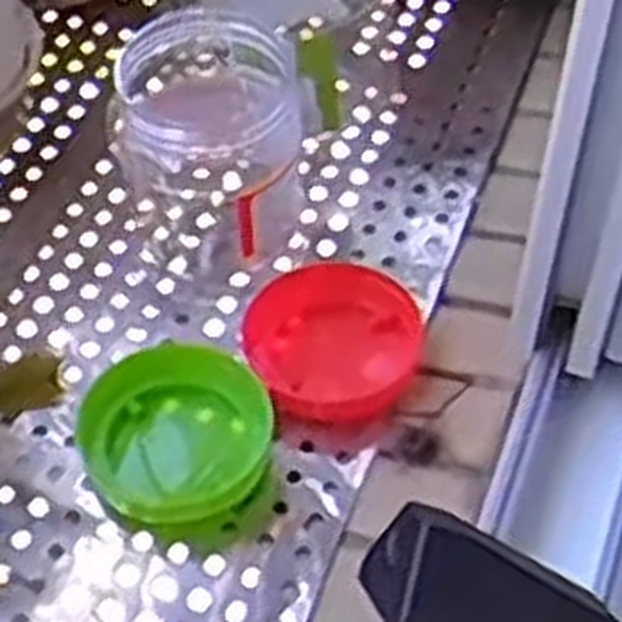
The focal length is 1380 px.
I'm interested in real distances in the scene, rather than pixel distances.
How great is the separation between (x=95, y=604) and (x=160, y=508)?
5.1 centimetres

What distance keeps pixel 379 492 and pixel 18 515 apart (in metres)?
0.169

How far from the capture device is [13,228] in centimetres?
76.7

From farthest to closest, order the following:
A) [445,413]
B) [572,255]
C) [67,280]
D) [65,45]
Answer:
[65,45] → [67,280] → [445,413] → [572,255]

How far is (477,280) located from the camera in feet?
2.363

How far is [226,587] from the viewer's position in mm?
624

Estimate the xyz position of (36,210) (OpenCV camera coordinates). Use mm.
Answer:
(-156, -57, 777)

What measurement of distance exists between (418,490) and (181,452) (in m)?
0.112

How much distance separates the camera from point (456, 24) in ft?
2.862

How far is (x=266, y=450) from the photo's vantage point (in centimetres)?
66.3

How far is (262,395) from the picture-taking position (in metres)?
0.670

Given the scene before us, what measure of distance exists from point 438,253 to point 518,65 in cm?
15.7

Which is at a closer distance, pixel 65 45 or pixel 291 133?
pixel 291 133

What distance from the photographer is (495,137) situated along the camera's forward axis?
0.806m

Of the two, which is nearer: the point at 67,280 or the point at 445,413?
the point at 445,413

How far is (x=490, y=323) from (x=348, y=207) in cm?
11.1

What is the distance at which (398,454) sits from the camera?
0.660m

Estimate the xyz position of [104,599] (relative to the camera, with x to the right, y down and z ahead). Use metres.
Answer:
(-0.092, 0.129, 0.620)

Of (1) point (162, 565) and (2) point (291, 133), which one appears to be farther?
(2) point (291, 133)

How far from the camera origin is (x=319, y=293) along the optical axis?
71.1 cm

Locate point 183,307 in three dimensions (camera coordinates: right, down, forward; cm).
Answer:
(-6.7, -0.2, 72.4)

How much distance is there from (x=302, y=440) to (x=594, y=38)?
25.1 cm

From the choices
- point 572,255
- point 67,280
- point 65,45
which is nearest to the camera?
point 572,255
